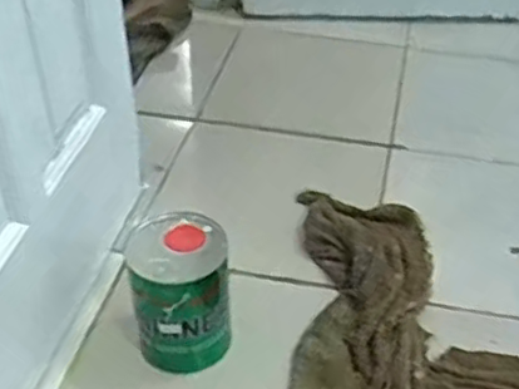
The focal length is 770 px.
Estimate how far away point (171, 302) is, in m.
0.745
